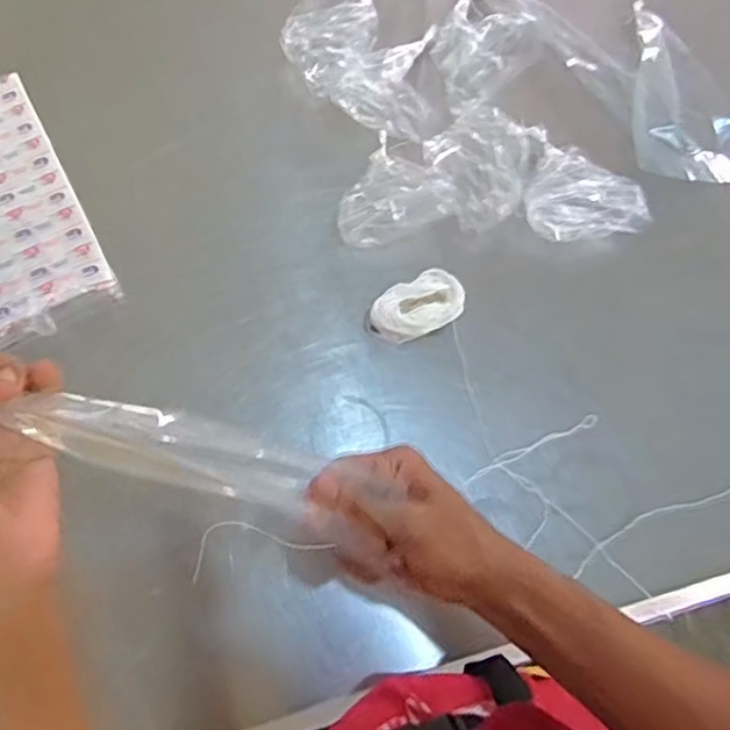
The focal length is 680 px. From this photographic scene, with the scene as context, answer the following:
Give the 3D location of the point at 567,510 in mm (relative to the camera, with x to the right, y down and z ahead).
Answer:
(183, 130, 670)

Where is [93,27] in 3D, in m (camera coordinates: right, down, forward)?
(-0.398, -0.496, 0.909)

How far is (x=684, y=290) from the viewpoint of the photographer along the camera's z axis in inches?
30.32

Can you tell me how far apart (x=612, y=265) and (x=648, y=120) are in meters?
0.181

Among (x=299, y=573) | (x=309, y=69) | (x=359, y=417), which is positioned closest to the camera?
(x=299, y=573)

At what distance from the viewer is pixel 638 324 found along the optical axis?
0.765 metres

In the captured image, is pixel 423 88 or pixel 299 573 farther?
pixel 423 88

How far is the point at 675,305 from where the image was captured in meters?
0.770

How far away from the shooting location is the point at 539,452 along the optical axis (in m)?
0.682

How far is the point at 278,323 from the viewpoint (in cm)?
72.6

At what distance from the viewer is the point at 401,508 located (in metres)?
0.430

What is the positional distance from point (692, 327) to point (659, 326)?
33 mm

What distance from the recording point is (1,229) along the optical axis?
0.691 metres

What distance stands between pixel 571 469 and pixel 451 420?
0.118 metres

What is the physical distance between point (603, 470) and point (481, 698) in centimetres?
25.5

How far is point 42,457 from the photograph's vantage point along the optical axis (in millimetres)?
332

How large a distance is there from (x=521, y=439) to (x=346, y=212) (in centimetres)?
28.9

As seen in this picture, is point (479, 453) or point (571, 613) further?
point (479, 453)

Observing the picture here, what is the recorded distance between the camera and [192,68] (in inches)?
36.33

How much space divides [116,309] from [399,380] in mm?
299

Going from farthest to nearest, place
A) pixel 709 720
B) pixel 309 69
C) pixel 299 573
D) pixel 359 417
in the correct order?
pixel 309 69 > pixel 359 417 > pixel 299 573 > pixel 709 720

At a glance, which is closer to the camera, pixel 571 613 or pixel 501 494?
pixel 571 613

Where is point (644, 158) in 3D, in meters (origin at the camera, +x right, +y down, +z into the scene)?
(0.316, -0.238, 0.788)
